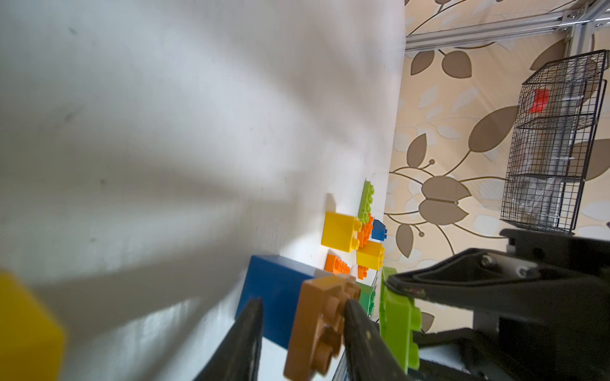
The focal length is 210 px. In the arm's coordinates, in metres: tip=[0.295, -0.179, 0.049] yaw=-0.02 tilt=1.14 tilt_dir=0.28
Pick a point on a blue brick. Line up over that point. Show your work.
Blue brick: at (274, 297)
Going straight down, the gripper lands at: (286, 303)
Gap right in the image: about 0.001 m
Gap up in the image: about 0.001 m
Image right, in the arm's axes = (cos(yaw), sin(yaw)) = (cos(-0.02), sin(-0.02)) = (1.000, -0.020)
Image up, in the arm's axes = (-sin(yaw), cos(yaw)) = (0.020, 1.000)
Move = gap right * image right + gap up * image up = 0.001 * (1.000, -0.020) + 0.001 * (0.020, 1.000) = (0.001, 0.001) m
Target = tip + move = (0.295, -0.179) + (0.001, 0.001) = (0.296, -0.178) m
Distance to move = sqrt(0.001^2 + 0.001^2) = 0.001 m
Lined up before moving (within 0.02 m)? 0.001 < 0.02, so yes
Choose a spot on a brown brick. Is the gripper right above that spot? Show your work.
Brown brick: at (317, 326)
Going straight down, the gripper lands at: (286, 303)
Gap right in the image: about -0.015 m (as if seen from straight overhead; perspective puts the point's pixel right of the landing spot)
Gap up in the image: about 0.010 m (as if seen from straight overhead; perspective puts the point's pixel below the landing spot)
Image right, in the arm's axes = (cos(yaw), sin(yaw)) = (cos(-0.02), sin(-0.02)) = (1.000, -0.020)
Image up, in the arm's axes = (-sin(yaw), cos(yaw)) = (0.020, 1.000)
Move = gap right * image right + gap up * image up = -0.015 * (1.000, -0.020) + 0.010 * (0.020, 1.000) = (-0.015, 0.010) m
Target = tip + move = (0.295, -0.179) + (-0.015, 0.010) = (0.280, -0.169) m
Distance to move = sqrt((-0.015)^2 + 0.010^2) = 0.018 m
Lined up (within 0.02 m)? 0.018 < 0.02, so yes
